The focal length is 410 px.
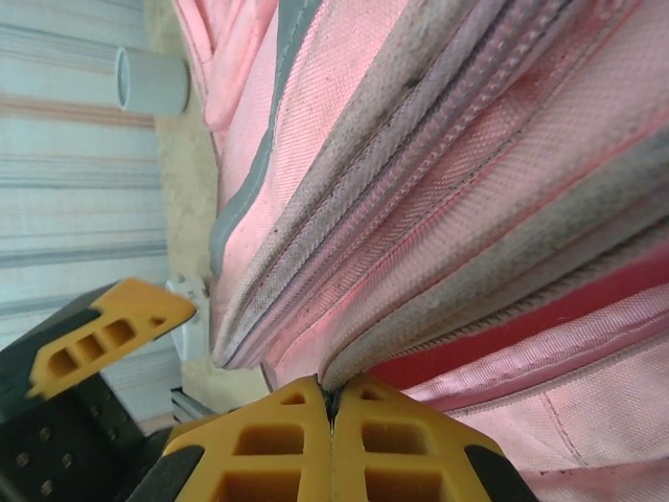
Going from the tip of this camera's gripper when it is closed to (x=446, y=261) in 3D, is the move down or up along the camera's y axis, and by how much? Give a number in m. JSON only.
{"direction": "up", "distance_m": 0.034}

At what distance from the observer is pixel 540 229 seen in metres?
0.059

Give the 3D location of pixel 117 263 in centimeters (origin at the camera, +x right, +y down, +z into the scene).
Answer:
(-36.3, 2.2, 67.4)

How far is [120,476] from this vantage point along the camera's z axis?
7.54 inches

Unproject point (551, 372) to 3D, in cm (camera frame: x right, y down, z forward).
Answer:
(7.2, 4.1, 13.5)

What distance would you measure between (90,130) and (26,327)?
0.320 metres

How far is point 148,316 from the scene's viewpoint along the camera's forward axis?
0.171 meters

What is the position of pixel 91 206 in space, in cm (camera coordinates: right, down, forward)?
(-39.5, -7.0, 65.3)

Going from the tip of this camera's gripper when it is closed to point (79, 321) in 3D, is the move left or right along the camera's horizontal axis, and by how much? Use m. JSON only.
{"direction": "left", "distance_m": 0.105}

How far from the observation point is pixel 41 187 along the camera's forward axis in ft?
2.015

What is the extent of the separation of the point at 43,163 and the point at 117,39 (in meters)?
0.229

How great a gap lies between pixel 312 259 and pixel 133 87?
0.504 m

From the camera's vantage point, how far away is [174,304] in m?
0.183

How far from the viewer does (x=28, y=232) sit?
603 mm

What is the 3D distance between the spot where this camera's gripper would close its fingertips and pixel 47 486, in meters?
0.142

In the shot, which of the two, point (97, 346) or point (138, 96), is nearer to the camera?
point (97, 346)

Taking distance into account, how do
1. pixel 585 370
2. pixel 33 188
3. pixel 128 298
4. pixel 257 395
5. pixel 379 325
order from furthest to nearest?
1. pixel 33 188
2. pixel 257 395
3. pixel 128 298
4. pixel 585 370
5. pixel 379 325

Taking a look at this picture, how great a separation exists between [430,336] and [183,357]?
48.9 centimetres

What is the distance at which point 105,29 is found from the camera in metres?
0.633

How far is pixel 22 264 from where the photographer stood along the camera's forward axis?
0.598 m

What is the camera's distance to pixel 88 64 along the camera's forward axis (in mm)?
630

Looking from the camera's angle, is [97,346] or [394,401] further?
[97,346]

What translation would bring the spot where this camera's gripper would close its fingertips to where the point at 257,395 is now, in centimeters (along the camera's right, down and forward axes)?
(-8.8, 12.6, 35.7)

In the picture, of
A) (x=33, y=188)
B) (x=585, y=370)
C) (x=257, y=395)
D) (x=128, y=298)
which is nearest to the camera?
(x=585, y=370)

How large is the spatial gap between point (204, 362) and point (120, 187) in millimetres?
331

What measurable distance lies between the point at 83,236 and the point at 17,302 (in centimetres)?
12.9

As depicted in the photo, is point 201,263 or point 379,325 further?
point 201,263
